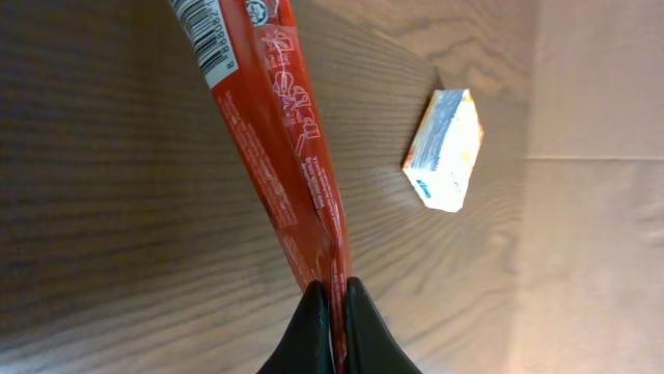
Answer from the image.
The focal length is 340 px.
What is the depth value of the spot at pixel (33, 86)? No need to be exact. Use a full sentence.
The spot at pixel (33, 86) sits 9 cm from the camera.
What depth would a depth sensor at the camera report for the spot at pixel (485, 312)? No need to be exact. Use a full sentence.
The spot at pixel (485, 312) has a depth from the camera of 41 cm.
camera to the spot at pixel (275, 286) distance pls
No need to be exact. Use a full sentence.
The image puts the spot at pixel (275, 286) at a depth of 15 cm.
